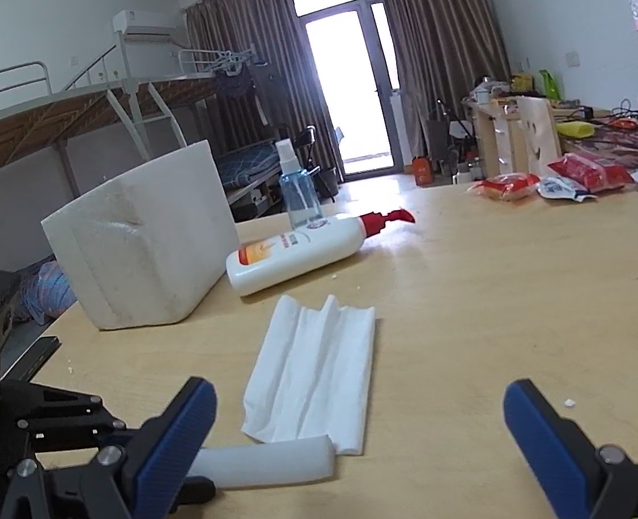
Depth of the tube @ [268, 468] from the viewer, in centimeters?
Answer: ~15.1 centimeters
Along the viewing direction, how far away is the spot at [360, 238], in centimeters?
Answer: ~34.4 centimeters
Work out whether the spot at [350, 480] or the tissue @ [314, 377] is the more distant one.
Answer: The tissue @ [314, 377]
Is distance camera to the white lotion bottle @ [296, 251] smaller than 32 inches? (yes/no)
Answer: Yes
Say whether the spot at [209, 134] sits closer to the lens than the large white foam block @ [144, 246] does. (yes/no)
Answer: No
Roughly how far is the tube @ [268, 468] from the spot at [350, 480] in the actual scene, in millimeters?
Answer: ~42 millimeters
